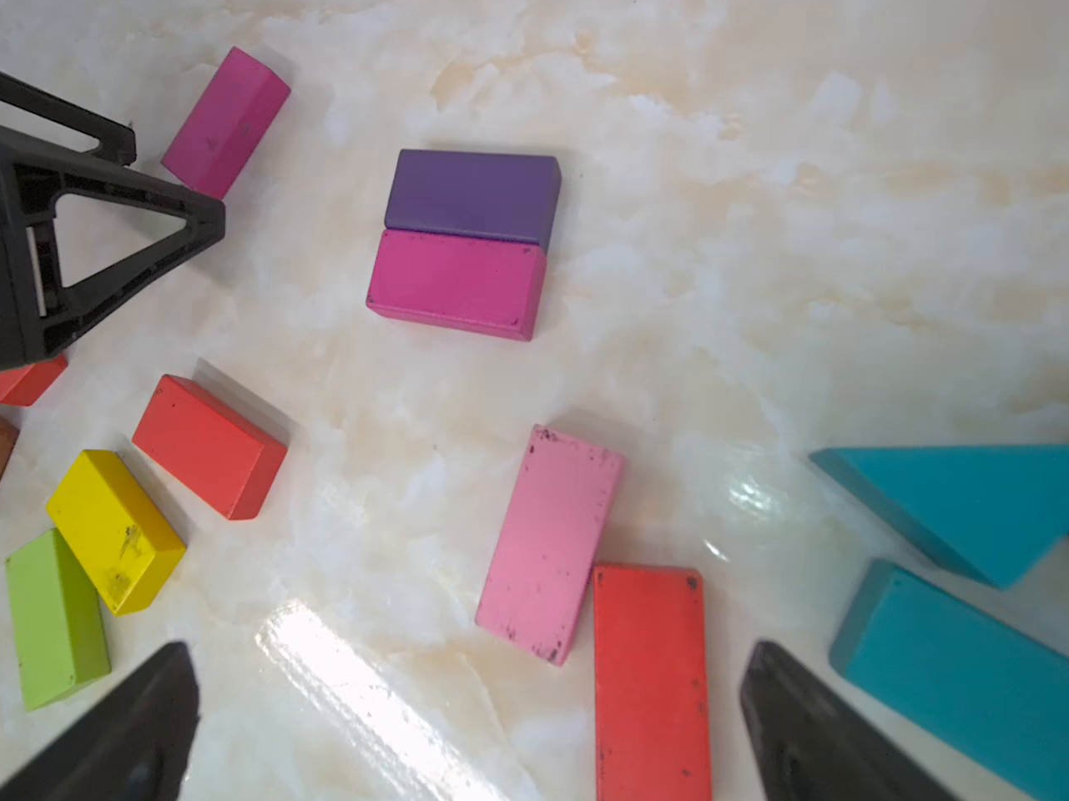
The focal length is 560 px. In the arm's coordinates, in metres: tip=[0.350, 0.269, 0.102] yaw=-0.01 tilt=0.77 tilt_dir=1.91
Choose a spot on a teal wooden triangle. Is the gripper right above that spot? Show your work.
Teal wooden triangle: at (983, 506)
Going straight down, the gripper lands at: (551, 613)
Offset right in the image ≈ 0.100 m
Offset up in the image ≈ 0.029 m
Image right, in the arm's axes = (cos(yaw), sin(yaw)) = (cos(-0.01), sin(-0.01)) = (1.000, -0.010)
Image up, in the arm's axes = (-sin(yaw), cos(yaw)) = (0.010, 1.000)
Move = offset right × image right + offset up × image up = 0.100 × (1.000, -0.010) + 0.029 × (0.010, 1.000) = (0.100, 0.028) m
Goal = tip + move = (0.350, 0.269) + (0.100, 0.028) = (0.450, 0.297) m
Length of the move = √(0.100² + 0.028²) = 0.104 m
Lined up (within 0.02 m)? 0.104 ≥ 0.02, so no
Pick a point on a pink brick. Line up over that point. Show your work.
Pink brick: at (566, 486)
Going straight down, the gripper lands at: (551, 613)
Offset right in the image ≈ 0.005 m
Offset up in the image ≈ 0.034 m
Image right, in the arm's axes = (cos(yaw), sin(yaw)) = (cos(-0.01), sin(-0.01)) = (1.000, -0.010)
Image up, in the arm's axes = (-sin(yaw), cos(yaw)) = (0.010, 1.000)
Move = offset right × image right + offset up × image up = 0.005 × (1.000, -0.010) + 0.034 × (0.010, 1.000) = (0.005, 0.034) m
Goal = tip + move = (0.350, 0.269) + (0.005, 0.034) = (0.355, 0.303) m
Length of the move = √(0.005² + 0.034²) = 0.034 m
Already lined up (within 0.02 m)? 0.034 ≥ 0.02, so no
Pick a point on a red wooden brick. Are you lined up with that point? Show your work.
Red wooden brick: at (655, 768)
Going straight down, the gripper lands at: (551, 613)
Offset right in the image ≈ 0.026 m
Offset up in the image ≈ -0.035 m
Image right, in the arm's axes = (cos(yaw), sin(yaw)) = (cos(-0.01), sin(-0.01)) = (1.000, -0.010)
Image up, in the arm's axes = (-sin(yaw), cos(yaw)) = (0.010, 1.000)
Move = offset right × image right + offset up × image up = 0.026 × (1.000, -0.010) + (-0.035) × (0.010, 1.000) = (0.026, -0.035) m
Goal = tip + move = (0.350, 0.269) + (0.026, -0.035) = (0.376, 0.234) m
Length of the move = √(0.026² + (-0.035)²) = 0.044 m
Lined up (within 0.02 m)? 0.044 ≥ 0.02, so no
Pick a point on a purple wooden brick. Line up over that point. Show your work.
Purple wooden brick: at (466, 193)
Going straight down, the gripper lands at: (551, 613)
Offset right in the image ≈ -0.026 m
Offset up in the image ≈ 0.130 m
Image right, in the arm's axes = (cos(yaw), sin(yaw)) = (cos(-0.01), sin(-0.01)) = (1.000, -0.010)
Image up, in the arm's axes = (-sin(yaw), cos(yaw)) = (0.010, 1.000)
Move = offset right × image right + offset up × image up = -0.026 × (1.000, -0.010) + 0.130 × (0.010, 1.000) = (-0.025, 0.130) m
Goal = tip + move = (0.350, 0.269) + (-0.025, 0.130) = (0.325, 0.399) m
Length of the move = √((-0.025)² + 0.130²) = 0.132 m
Already lined up (within 0.02 m)? 0.132 ≥ 0.02, so no
